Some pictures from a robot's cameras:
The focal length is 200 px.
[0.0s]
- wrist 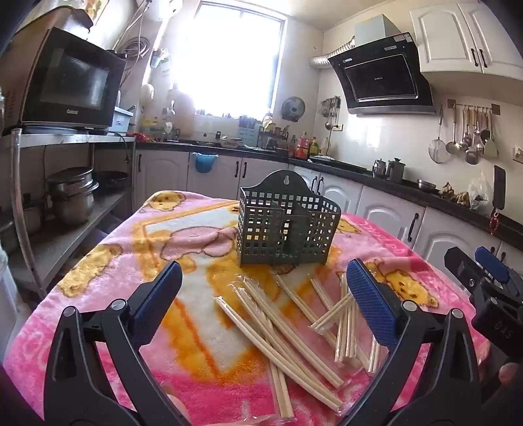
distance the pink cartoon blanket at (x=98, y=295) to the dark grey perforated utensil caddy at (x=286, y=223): 12.5 in
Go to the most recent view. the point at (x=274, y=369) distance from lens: 5.9 in
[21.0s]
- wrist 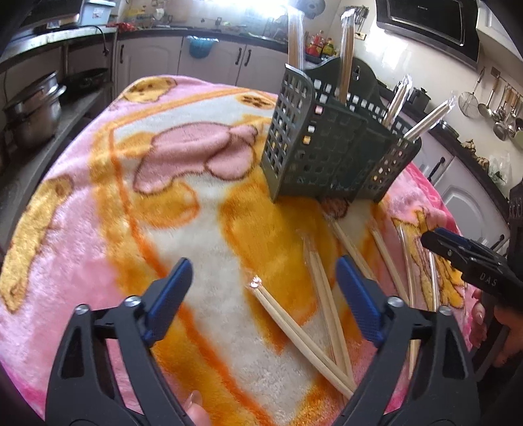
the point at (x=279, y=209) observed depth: 7.8 in
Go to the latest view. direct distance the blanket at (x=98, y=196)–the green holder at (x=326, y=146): 8.6 in
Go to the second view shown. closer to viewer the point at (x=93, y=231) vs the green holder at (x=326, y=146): The point at (x=93, y=231)
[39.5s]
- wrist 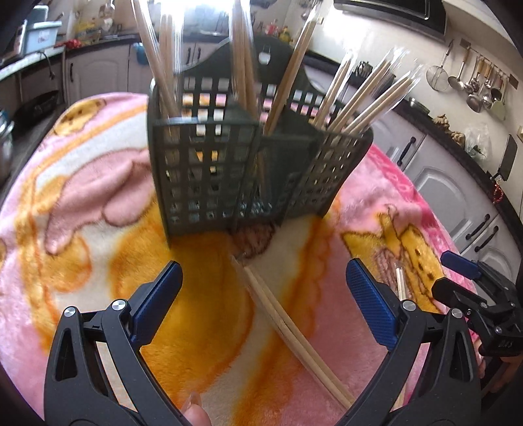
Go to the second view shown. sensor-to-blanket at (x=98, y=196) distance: 5.7 in
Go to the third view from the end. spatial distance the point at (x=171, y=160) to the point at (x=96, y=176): 22.4 in
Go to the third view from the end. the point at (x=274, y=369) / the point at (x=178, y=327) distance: 4.5 in
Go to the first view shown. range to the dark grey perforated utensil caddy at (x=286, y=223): 13.5 in
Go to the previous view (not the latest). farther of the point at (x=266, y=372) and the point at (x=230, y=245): The point at (x=230, y=245)
